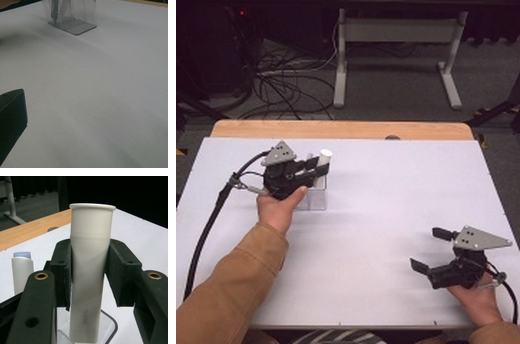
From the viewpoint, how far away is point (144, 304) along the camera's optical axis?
2.96 inches

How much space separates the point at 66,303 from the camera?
0.274 ft

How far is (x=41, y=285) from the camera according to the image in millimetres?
68

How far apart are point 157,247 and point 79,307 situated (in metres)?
0.35

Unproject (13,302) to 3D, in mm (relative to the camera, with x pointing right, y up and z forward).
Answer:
(-33, -20, 71)

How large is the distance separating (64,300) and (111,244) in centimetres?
4.6

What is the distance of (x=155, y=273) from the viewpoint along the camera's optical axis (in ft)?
0.26

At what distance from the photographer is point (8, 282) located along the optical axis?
246mm

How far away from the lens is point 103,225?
0.307 ft

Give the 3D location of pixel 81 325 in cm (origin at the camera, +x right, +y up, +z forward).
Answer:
(-0.2, -4.5, 10.6)

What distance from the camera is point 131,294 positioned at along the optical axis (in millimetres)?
85

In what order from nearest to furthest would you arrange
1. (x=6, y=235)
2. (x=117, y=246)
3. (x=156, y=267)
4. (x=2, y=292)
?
(x=117, y=246)
(x=2, y=292)
(x=156, y=267)
(x=6, y=235)

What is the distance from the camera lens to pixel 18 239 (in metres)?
0.36

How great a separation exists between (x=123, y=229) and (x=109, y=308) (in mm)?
267

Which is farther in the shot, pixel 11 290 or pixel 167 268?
pixel 167 268

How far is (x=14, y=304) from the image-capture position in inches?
2.82

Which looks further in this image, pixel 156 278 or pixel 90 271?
pixel 90 271

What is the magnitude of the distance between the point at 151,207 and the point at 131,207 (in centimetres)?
10.3

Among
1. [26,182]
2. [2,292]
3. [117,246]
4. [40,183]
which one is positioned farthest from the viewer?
[40,183]

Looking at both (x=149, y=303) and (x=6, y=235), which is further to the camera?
(x=6, y=235)

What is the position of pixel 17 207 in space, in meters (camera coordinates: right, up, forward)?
(-0.883, 0.703, 2.010)

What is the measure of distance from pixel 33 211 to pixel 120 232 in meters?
1.80

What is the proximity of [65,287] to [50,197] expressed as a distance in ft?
8.76
